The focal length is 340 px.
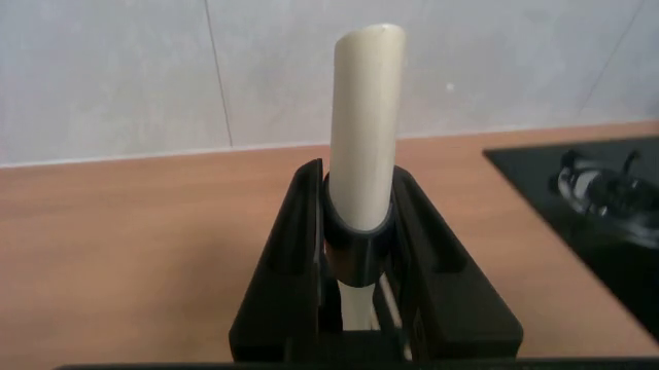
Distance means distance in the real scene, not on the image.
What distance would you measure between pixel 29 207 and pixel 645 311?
0.90 meters

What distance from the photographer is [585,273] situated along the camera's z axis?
479 millimetres

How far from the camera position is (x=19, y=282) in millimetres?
401

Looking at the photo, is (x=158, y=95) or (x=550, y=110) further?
(x=550, y=110)

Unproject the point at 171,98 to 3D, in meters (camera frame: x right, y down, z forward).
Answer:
(-0.271, -0.164, 0.581)

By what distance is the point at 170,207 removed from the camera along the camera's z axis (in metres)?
0.51

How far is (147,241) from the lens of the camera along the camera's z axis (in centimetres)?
46.2

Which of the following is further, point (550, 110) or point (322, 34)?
point (550, 110)

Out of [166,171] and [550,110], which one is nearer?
[166,171]

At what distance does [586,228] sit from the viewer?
1.774 ft

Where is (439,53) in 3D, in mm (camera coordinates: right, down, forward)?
(208, -252, 604)

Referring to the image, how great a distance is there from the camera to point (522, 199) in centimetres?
58.1

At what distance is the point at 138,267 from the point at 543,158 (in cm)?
75.6

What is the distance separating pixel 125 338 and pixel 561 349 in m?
0.50

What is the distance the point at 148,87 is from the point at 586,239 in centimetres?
76.6

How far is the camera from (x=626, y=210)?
0.57 metres

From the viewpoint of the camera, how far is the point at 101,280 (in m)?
0.41

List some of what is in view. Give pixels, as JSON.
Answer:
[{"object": "cream handle", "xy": [362, 113]}]
